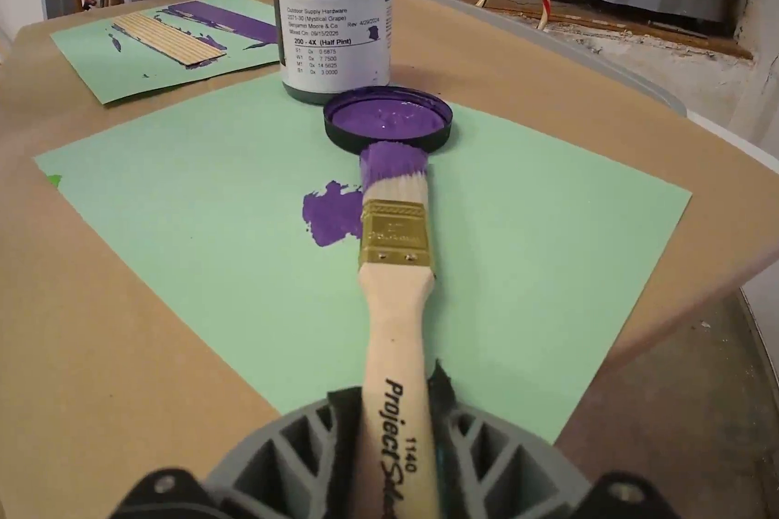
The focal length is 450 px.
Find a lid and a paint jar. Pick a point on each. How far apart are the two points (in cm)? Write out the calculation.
Lid: pixel (372, 114), depth ≈ 25.6 cm
Paint jar: pixel (331, 0), depth ≈ 23.3 cm
Gap across the image ≈ 6.0 cm
Depth gap = 25.6 - 23.3 = 2.3 cm
Distance = √(gap across the image² + depth gap²) = √(6.0² + 2.3²) = 6.4 cm
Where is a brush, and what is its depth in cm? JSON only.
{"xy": [392, 498], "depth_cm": 9.6}
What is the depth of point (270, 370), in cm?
13.3
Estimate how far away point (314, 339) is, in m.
0.143
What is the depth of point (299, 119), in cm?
26.0
